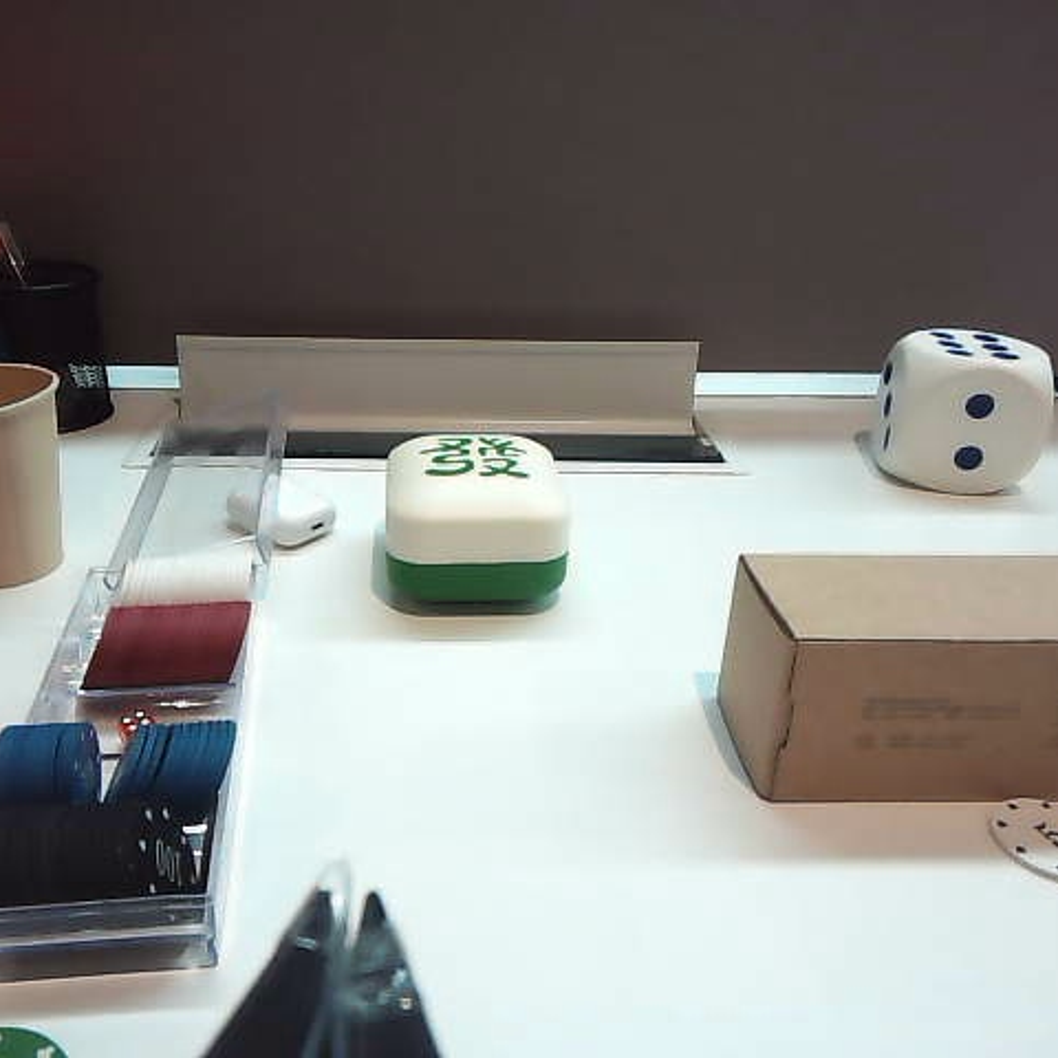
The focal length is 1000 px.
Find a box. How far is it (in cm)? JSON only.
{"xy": [926, 673], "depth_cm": 33.7}
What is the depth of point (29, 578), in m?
0.496
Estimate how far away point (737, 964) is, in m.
0.294
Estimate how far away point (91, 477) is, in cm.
61.7
